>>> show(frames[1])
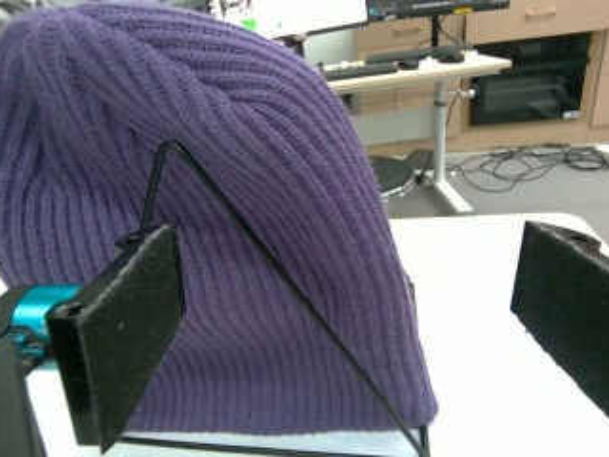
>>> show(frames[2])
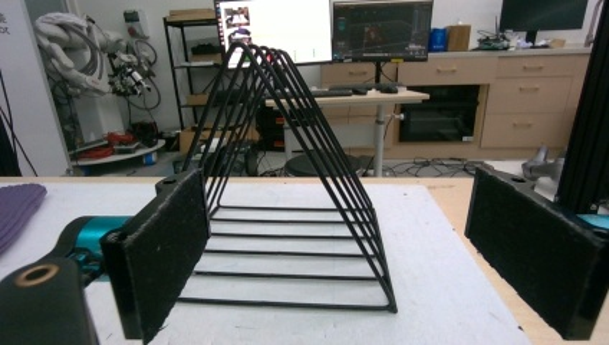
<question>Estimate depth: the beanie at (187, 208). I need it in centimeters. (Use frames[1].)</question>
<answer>18.0</answer>
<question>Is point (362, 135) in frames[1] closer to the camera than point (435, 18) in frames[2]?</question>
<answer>yes</answer>
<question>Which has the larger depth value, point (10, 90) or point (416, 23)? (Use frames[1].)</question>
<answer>point (416, 23)</answer>
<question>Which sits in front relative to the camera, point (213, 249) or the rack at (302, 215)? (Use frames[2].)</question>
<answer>point (213, 249)</answer>
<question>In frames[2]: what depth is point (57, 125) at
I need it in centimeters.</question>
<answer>204.8</answer>
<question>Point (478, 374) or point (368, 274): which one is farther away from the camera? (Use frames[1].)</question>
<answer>point (478, 374)</answer>
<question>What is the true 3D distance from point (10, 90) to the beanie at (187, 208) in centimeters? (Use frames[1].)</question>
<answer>8.0</answer>
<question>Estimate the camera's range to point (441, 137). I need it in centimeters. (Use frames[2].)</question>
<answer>252.7</answer>
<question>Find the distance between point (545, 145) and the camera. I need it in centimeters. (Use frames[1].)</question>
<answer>236.0</answer>
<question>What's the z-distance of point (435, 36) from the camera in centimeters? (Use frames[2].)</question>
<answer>233.6</answer>
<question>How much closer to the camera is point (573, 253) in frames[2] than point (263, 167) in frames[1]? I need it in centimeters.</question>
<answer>9.1</answer>
